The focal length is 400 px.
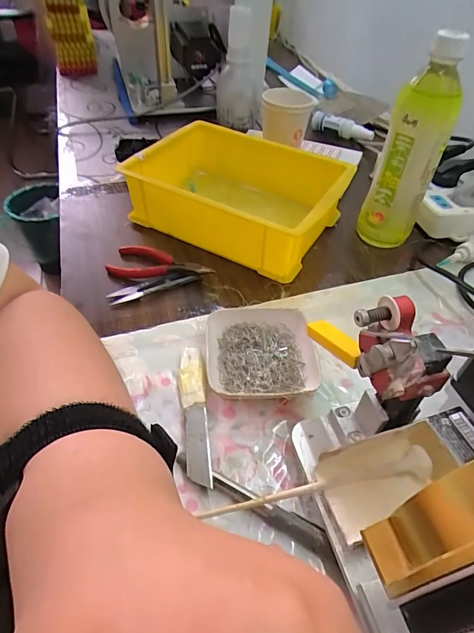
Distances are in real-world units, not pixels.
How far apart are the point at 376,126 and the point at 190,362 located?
622mm

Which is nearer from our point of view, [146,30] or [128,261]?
[128,261]

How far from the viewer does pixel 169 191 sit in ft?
1.445

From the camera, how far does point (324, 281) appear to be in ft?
1.506

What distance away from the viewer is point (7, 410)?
0.706ft

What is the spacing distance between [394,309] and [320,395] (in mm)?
145

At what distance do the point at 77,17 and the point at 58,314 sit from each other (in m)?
0.834

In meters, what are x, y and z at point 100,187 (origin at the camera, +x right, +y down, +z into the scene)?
(-0.194, -0.182, 0.567)

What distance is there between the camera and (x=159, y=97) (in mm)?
705

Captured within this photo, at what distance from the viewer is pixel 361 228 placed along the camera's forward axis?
50.2cm

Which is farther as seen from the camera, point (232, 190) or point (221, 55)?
point (221, 55)

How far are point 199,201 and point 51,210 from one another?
1014 mm

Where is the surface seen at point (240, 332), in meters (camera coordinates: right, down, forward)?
(0.003, 0.015, 0.379)

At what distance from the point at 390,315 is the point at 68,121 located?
71.0cm

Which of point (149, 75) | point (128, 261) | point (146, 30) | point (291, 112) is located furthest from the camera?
point (149, 75)

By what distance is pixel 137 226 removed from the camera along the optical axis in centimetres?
50.7

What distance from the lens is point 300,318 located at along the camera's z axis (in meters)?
0.383

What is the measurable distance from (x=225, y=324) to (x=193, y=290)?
7.3 centimetres

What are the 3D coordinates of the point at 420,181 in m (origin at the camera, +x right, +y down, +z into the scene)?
(0.203, -0.149, 0.441)

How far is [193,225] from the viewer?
461 mm

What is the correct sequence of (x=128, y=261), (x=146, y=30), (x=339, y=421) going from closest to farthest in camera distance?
(x=339, y=421)
(x=128, y=261)
(x=146, y=30)

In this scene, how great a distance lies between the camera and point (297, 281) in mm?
451
